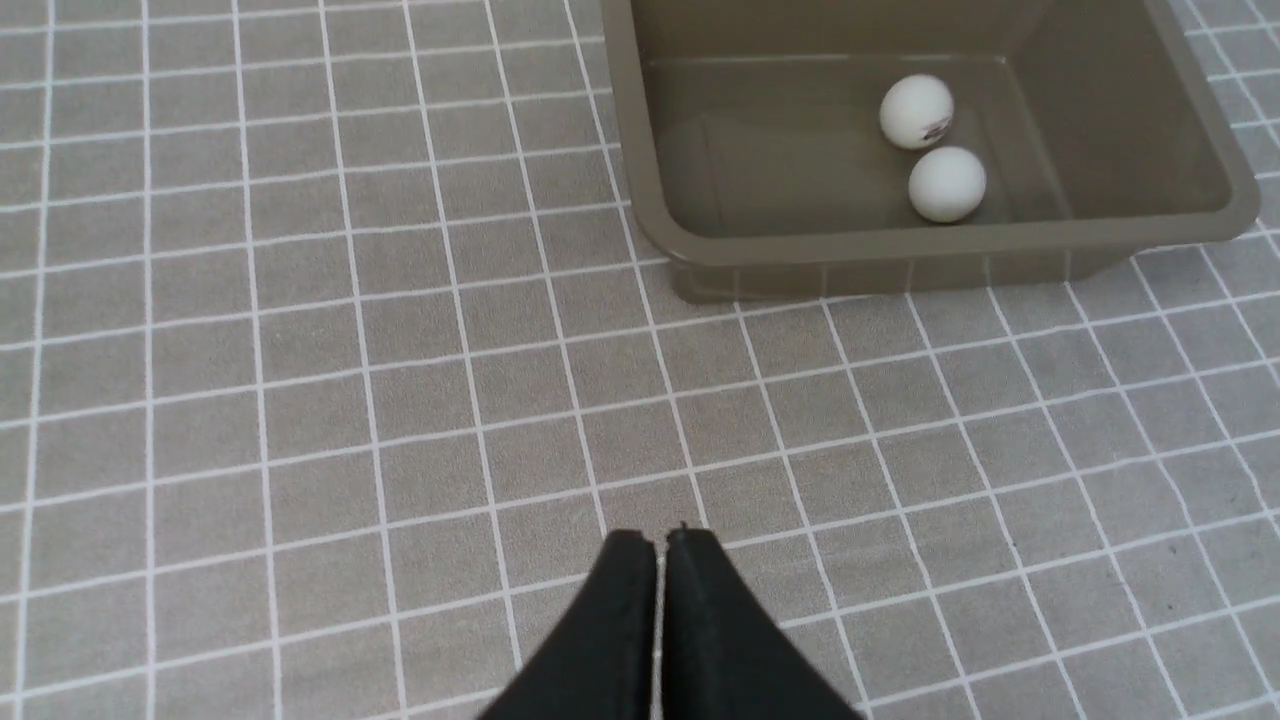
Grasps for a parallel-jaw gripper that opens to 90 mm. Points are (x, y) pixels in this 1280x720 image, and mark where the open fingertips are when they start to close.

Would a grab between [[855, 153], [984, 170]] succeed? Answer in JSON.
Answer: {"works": false, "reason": "slips"}

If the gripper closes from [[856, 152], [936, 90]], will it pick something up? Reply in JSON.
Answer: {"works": true}

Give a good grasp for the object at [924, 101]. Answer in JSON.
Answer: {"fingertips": [[861, 105], [954, 152]]}

